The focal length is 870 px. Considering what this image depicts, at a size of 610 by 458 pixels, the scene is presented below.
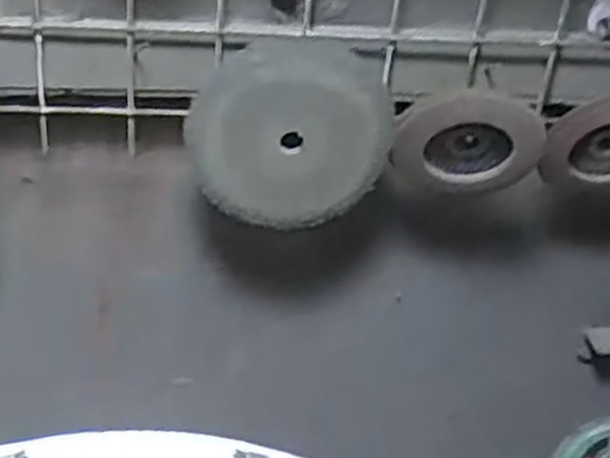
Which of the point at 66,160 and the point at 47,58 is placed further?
the point at 66,160

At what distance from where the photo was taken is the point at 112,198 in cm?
60.6

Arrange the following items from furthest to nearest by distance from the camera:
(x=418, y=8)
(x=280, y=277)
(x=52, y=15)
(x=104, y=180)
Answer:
(x=280, y=277) > (x=104, y=180) > (x=418, y=8) > (x=52, y=15)

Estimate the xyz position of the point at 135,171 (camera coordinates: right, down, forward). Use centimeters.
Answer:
(-11.7, -4.0, 59.5)

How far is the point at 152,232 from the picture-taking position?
62.3 centimetres

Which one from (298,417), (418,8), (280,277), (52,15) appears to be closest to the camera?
(52,15)

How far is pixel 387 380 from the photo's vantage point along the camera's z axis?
2.464ft

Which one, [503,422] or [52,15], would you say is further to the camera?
[503,422]

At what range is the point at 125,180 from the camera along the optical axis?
23.54 inches

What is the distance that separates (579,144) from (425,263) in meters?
0.163

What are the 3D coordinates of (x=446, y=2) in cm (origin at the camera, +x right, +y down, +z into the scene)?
(8.6, -13.8, 53.4)

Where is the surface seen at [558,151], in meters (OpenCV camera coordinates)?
(0.164, -0.050, 0.571)

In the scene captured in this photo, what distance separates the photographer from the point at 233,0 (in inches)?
20.26

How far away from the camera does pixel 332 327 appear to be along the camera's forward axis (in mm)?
711

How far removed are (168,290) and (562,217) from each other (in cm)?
30.2

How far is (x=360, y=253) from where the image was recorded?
662 millimetres

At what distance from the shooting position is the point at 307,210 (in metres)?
0.568

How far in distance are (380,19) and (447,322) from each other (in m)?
0.300

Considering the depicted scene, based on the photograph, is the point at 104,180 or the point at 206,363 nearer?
the point at 104,180

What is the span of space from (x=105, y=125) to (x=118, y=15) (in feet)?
0.327

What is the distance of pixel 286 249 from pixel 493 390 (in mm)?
251

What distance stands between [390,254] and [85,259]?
9.11 inches

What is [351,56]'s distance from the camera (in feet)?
1.707
